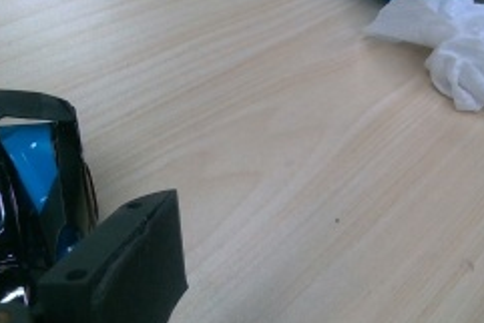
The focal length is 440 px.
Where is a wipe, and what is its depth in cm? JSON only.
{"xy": [482, 65], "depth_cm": 22.0}
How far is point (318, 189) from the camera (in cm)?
18.6
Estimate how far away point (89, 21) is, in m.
0.211
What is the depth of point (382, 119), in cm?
21.6
